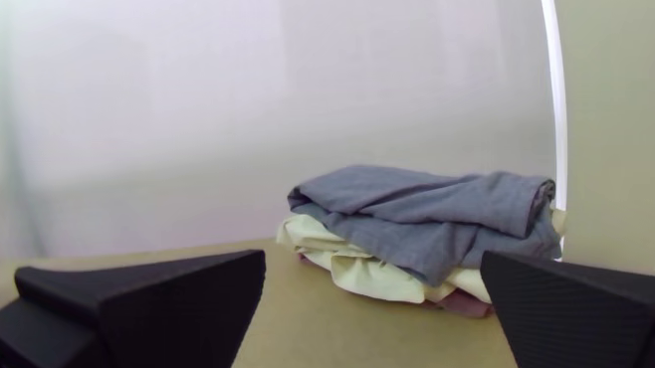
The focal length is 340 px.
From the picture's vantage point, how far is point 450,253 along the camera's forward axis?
10.36 inches

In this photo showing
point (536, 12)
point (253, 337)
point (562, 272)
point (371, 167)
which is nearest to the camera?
point (562, 272)

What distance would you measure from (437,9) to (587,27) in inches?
12.59

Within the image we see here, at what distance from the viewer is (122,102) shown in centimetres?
60.3

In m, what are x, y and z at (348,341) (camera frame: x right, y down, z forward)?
(0.015, 0.142, 0.284)

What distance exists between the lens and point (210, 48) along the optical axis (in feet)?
1.91

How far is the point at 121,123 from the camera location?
61.3cm

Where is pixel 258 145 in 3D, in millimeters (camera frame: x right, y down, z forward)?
(-129, -70, 624)

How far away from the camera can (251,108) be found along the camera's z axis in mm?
609

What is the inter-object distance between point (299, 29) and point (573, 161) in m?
0.64

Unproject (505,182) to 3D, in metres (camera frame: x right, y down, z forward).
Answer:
(0.161, -0.001, 0.283)

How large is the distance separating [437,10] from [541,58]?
25.3cm

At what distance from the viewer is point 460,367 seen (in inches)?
8.71

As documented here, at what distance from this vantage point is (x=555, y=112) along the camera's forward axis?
61.0 cm

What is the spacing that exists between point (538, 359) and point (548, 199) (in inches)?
9.29

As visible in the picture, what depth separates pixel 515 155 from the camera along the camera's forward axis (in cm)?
63.4

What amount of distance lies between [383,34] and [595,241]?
0.65 m

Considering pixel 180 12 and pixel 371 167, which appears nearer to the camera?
pixel 371 167

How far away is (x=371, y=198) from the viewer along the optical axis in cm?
36.0

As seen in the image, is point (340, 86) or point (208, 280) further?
point (340, 86)

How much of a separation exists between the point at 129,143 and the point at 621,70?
39.07 inches

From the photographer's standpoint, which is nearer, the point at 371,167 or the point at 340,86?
the point at 371,167

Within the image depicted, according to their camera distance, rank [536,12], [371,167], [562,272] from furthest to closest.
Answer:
[536,12]
[371,167]
[562,272]
